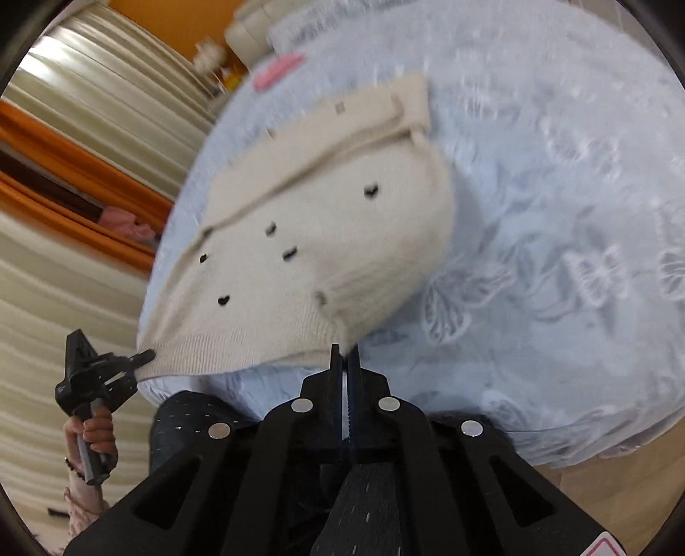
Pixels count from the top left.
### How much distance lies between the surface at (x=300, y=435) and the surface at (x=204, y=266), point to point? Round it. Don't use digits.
Forty-three centimetres.

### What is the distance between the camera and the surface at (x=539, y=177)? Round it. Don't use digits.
Twenty-one centimetres.

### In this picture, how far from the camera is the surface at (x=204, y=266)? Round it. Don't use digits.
Forty-two centimetres.

